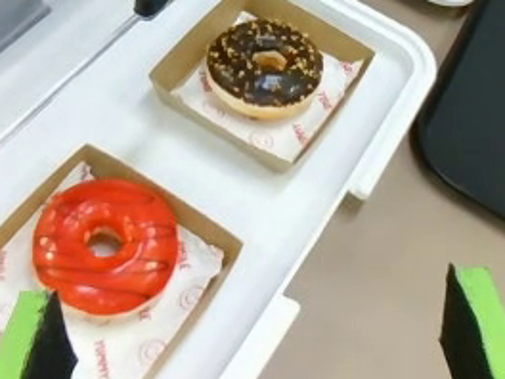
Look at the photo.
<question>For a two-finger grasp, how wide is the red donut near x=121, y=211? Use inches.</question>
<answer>3.6 inches</answer>
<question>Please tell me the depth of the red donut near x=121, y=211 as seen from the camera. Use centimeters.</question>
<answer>43.2 centimeters</answer>
